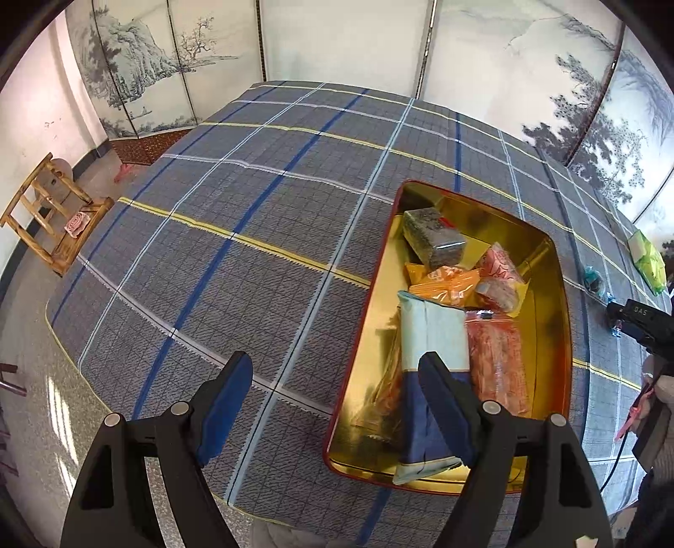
Measured from the camera, the farther of point [504, 456] and point [182, 157] is point [182, 157].
Measured from the camera, the farther of point [309, 209] and point [257, 377] is point [309, 209].
Point [183, 284] appears at a camera distance of 8.4 inches.
Looking through the camera, point [382, 350] is about 7.6 inches away.
The camera is separated from point [303, 318] by 8.0 inches.
Point [309, 209] and point [257, 377] are 6.7 inches apart.
In the real scene, point [504, 456] and point [183, 284] are separated by 10.1 inches, point to point.
